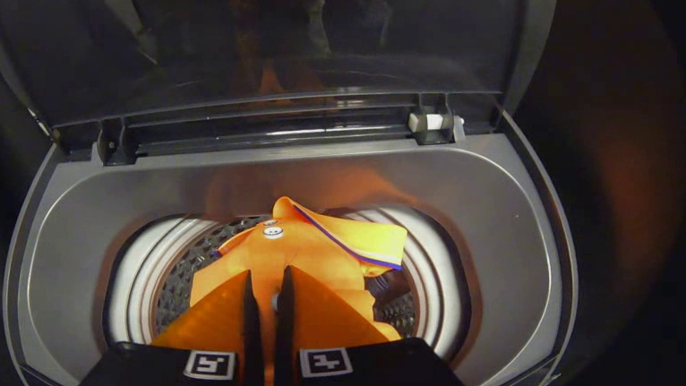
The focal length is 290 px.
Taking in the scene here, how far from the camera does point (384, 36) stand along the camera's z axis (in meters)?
0.151

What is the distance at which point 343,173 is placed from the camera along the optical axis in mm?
196

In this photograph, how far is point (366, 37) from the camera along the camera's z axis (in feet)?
0.496

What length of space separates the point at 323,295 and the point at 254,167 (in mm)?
103

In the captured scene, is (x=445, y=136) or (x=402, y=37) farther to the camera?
(x=445, y=136)

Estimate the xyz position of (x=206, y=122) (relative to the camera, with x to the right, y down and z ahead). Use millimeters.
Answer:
(-94, -55, 178)

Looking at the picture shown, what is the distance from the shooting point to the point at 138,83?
0.475 feet

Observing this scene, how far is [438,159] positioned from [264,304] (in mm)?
153

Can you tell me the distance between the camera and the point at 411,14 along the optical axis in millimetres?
138

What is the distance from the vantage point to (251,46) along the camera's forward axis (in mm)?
145

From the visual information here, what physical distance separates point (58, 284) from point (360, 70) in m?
0.279

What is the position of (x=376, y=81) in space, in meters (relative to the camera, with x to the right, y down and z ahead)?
(0.025, -0.082, 0.178)

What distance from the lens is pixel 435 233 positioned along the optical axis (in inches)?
9.40

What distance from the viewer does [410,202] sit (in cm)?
23.7

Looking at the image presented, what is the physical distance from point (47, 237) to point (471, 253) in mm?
319

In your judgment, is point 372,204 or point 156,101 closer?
point 156,101
